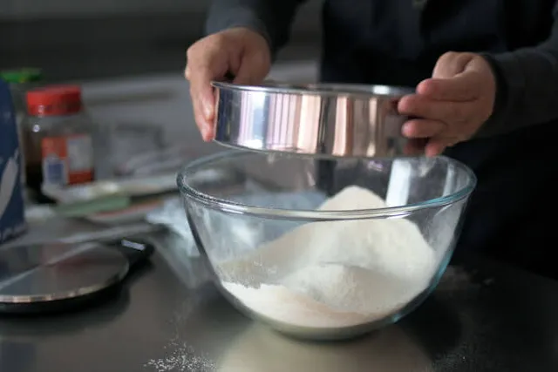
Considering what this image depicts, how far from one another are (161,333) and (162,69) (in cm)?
123

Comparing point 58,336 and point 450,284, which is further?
point 450,284

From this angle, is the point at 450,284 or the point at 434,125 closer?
the point at 434,125

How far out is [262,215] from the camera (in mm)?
497

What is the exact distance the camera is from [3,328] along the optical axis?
556 mm

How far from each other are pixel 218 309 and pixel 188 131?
1.17m

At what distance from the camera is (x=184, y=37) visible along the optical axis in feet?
5.84

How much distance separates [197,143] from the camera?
1322 millimetres

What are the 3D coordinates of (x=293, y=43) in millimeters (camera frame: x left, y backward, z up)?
(-39, -1915, 388)

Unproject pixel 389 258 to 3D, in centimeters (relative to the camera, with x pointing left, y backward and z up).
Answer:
(-9, -60, -6)

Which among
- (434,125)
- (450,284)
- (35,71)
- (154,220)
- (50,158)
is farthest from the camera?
(35,71)

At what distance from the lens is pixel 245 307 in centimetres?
55

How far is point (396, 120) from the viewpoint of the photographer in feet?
1.66

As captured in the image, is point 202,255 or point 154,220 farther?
point 154,220

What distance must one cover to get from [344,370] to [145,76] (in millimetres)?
1282

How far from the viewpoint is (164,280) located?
66cm

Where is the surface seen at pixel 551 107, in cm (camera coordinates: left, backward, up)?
(-26, -67, 8)

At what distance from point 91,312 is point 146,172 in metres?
0.47

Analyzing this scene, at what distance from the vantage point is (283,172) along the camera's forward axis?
771 millimetres

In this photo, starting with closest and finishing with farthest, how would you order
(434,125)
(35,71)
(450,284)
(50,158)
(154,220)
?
(434,125)
(450,284)
(154,220)
(50,158)
(35,71)

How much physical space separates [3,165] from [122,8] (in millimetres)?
999

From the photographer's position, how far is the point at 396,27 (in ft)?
2.94

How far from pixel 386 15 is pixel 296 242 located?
0.42 meters
